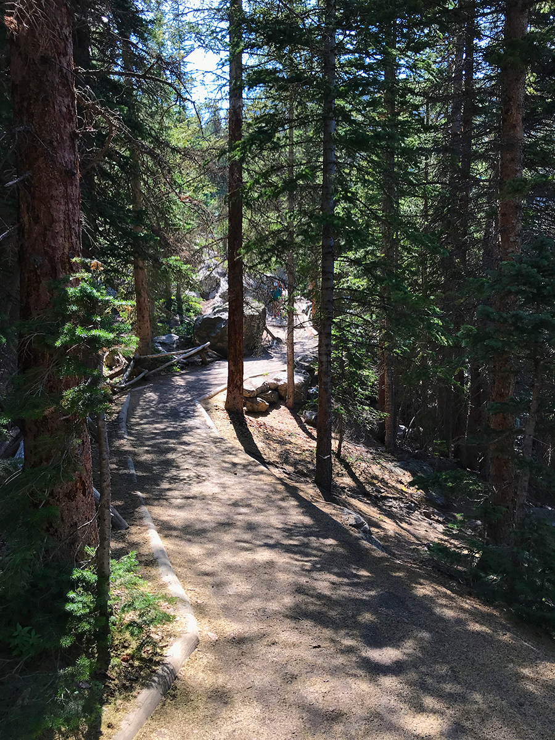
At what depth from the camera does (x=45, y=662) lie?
12.1 ft

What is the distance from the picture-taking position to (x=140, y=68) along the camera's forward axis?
8.19m

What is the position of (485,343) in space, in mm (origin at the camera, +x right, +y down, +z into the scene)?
(2628, -340, 6461)

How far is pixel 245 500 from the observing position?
353 inches

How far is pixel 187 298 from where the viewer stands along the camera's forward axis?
19.6 m

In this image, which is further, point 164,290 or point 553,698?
point 164,290

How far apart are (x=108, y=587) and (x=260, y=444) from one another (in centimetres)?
893

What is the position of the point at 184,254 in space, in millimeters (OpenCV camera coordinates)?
(-1983, -2457, 10898)

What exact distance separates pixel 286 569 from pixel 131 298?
463 inches

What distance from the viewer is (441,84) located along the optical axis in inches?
377

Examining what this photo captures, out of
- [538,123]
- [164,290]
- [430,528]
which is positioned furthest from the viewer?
[164,290]

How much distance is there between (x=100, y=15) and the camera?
6.53m

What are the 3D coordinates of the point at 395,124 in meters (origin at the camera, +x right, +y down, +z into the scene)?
(2.11, -4.38, 9.12)

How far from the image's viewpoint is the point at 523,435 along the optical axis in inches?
282

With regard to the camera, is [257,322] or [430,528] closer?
[430,528]

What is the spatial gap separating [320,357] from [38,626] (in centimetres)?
789

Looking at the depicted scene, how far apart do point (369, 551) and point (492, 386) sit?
11.0ft

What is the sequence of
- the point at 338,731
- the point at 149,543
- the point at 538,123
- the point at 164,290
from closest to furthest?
1. the point at 338,731
2. the point at 149,543
3. the point at 538,123
4. the point at 164,290

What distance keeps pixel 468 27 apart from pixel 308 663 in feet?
33.5

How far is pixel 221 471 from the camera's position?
1021cm

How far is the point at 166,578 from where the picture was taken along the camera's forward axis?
5559mm

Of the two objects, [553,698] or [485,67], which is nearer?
[553,698]

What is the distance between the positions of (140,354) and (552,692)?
50.9 ft
